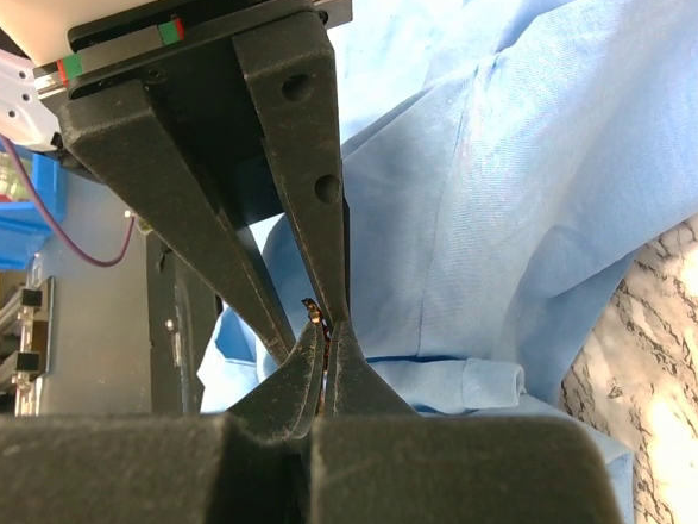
> What is the Euclidean distance between the spot at pixel column 617, row 484 and the spot at pixel column 354, row 376?
A: 0.176 metres
B: 0.379 metres
A: 0.176 metres
> From the camera's point of view, which is nearer: the spot at pixel column 540, row 345 or the spot at pixel column 372, row 197?
A: the spot at pixel column 540, row 345
B: the spot at pixel column 372, row 197
B: the spot at pixel column 372, row 197
> Now find how far the spot at pixel column 540, row 345 is from the spot at pixel column 372, row 197.
A: 0.296 metres
B: 0.075 metres
C: 0.119 metres
D: 0.188 metres
C: 0.119 metres
> What is the depth value of the spot at pixel column 652, row 281?
A: 0.220 metres
B: 0.142 metres
C: 0.341 metres
A: 0.220 metres
> How distant is the spot at pixel column 652, row 281 from the spot at pixel column 678, row 226?
A: 0.201 metres
B: 0.054 metres
C: 0.028 metres
D: 0.105 metres
C: 0.028 metres
